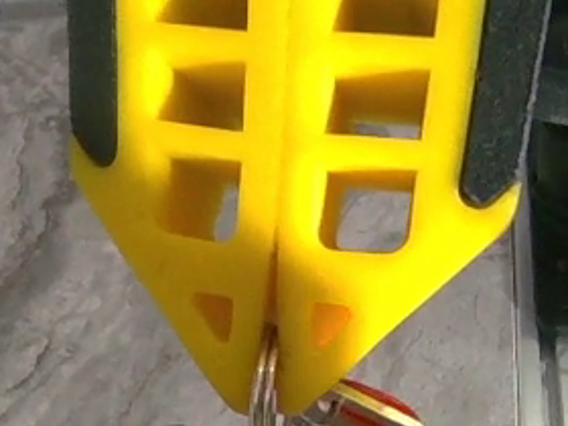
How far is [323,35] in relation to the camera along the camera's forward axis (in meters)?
0.084

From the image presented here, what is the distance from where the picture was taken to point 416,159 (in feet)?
0.281

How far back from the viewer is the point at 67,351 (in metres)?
0.472

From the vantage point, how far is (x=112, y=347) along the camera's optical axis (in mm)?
467

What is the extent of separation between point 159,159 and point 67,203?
0.491 metres

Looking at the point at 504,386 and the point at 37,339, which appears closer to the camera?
the point at 504,386

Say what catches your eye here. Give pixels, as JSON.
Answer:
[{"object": "keyring", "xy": [264, 414]}]

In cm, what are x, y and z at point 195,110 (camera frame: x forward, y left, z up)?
(9.8, 1.1, 1.3)

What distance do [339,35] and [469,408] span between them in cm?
35.2

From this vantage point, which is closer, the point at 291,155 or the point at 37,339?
the point at 291,155

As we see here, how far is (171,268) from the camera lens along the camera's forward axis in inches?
3.68

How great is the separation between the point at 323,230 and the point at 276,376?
0.061 ft

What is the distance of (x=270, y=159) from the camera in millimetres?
88

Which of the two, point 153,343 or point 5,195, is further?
point 5,195

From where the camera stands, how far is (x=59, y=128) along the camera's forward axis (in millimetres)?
624

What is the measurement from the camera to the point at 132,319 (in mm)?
479

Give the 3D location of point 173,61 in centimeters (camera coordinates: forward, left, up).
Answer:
(8.8, 1.2, 1.7)
